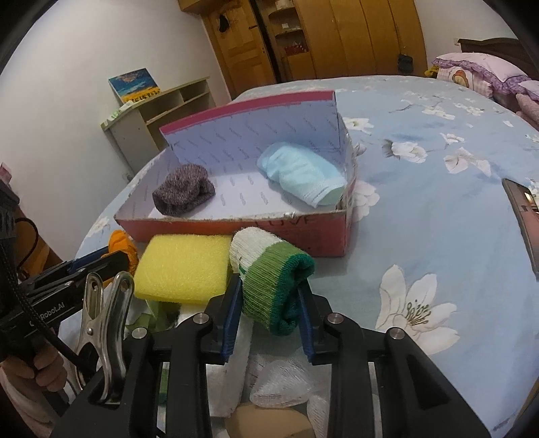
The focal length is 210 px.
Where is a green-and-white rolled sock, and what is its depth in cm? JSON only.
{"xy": [271, 280], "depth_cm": 9.6}
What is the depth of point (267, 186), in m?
0.24
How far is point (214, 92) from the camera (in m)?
2.54
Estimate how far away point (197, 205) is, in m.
0.26
